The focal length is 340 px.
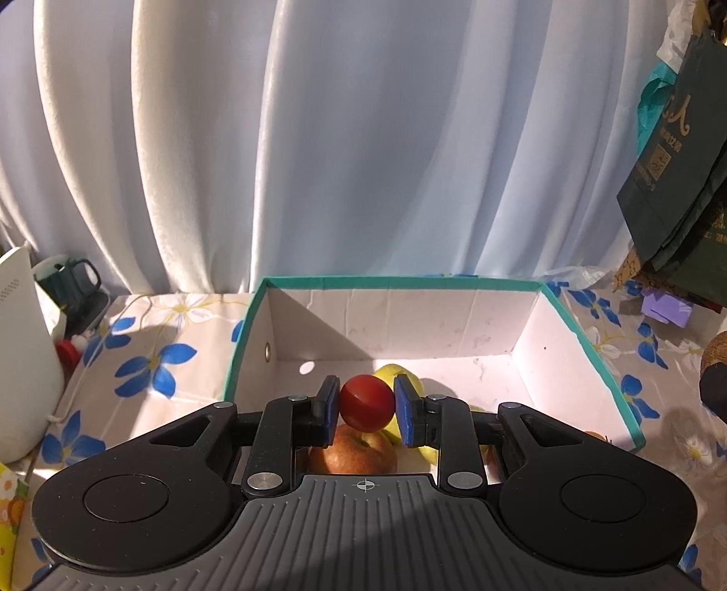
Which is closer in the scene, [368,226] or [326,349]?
[326,349]

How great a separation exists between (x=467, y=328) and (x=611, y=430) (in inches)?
7.40

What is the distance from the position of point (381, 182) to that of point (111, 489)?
1.340 ft

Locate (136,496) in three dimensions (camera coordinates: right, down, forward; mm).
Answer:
(-44, 38, 46)

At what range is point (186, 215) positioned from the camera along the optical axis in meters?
0.355

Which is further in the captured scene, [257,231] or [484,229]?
[484,229]

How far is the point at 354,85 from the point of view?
0.313 m

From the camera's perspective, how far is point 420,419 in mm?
102

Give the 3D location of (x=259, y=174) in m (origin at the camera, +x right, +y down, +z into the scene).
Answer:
(-0.113, -0.136, 0.341)

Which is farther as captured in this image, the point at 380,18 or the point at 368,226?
the point at 368,226

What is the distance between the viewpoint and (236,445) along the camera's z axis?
0.086 meters

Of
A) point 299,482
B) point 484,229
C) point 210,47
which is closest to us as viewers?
point 299,482

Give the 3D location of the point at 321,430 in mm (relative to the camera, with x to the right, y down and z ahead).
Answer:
(-12, 39, 96)

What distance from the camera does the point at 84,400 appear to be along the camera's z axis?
273 millimetres

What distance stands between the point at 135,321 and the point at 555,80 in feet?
2.141

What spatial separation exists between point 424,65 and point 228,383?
375mm

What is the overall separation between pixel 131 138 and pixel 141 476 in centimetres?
42.2

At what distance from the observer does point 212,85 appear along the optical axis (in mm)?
277

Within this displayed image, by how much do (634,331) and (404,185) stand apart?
0.447m

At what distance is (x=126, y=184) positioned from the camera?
34.5 cm

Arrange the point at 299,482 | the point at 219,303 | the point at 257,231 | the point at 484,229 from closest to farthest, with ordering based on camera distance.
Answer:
the point at 299,482
the point at 257,231
the point at 219,303
the point at 484,229

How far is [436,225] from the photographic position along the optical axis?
1.520ft

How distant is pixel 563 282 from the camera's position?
526 mm
